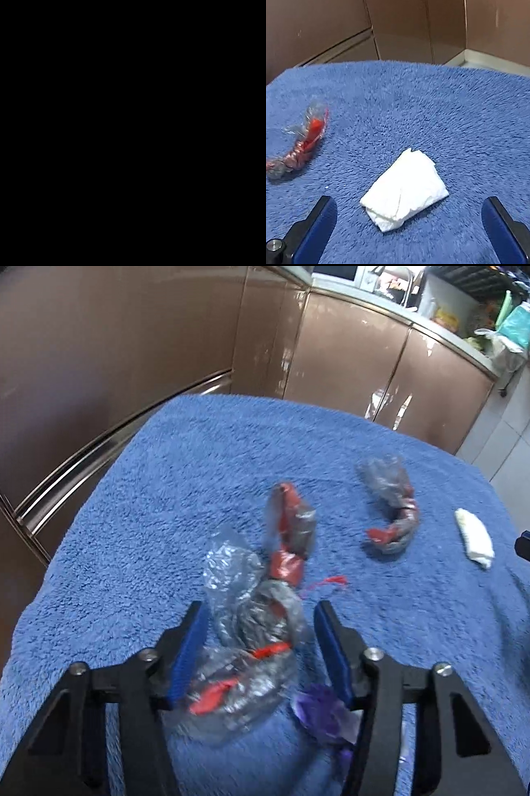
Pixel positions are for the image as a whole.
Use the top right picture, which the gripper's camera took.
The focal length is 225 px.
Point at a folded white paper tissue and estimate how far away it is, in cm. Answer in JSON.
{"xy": [404, 197], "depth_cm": 17.3}
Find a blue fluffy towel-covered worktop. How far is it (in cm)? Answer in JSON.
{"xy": [450, 113], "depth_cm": 24.7}
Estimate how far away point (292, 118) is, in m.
0.29
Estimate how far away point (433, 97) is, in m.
0.27
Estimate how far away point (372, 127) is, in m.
0.25
